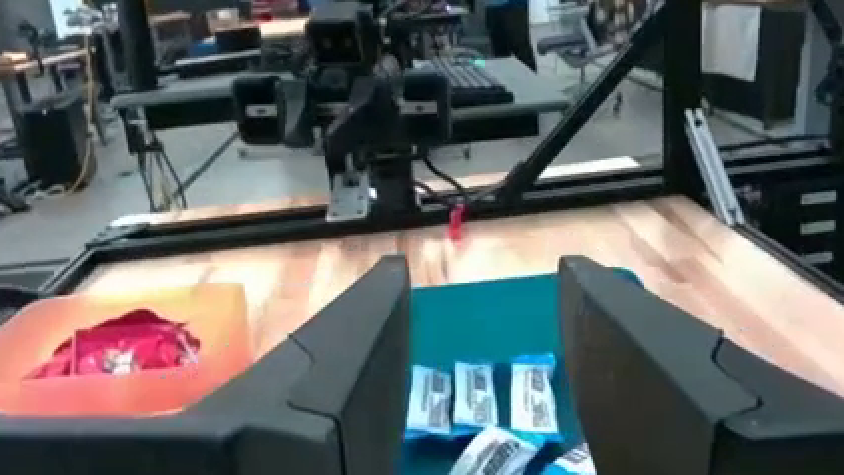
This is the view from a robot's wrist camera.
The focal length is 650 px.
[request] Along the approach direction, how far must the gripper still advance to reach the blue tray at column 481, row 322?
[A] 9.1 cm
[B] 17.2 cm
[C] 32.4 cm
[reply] C
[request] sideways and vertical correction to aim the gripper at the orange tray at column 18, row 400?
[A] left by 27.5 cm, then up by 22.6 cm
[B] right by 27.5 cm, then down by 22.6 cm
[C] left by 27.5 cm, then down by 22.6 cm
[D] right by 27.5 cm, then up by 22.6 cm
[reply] C
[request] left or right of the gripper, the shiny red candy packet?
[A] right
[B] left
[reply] B
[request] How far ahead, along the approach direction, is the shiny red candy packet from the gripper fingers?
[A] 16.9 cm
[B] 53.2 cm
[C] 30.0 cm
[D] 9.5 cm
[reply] C
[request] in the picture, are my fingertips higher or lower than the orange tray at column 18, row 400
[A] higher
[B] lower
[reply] A
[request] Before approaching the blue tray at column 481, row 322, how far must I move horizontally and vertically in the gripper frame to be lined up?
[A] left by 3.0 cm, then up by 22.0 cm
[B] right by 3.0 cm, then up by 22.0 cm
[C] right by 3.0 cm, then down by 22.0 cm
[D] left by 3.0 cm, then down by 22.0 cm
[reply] C
